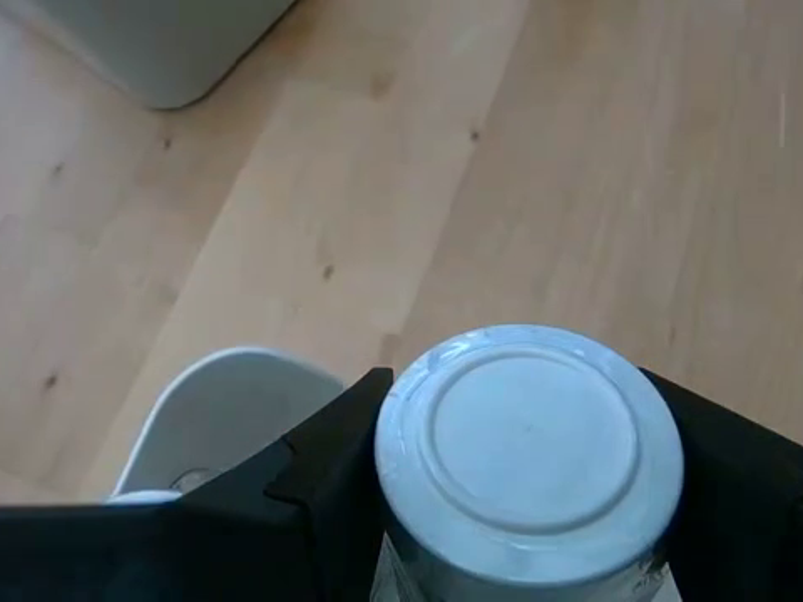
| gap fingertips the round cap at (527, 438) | 4 centimetres |
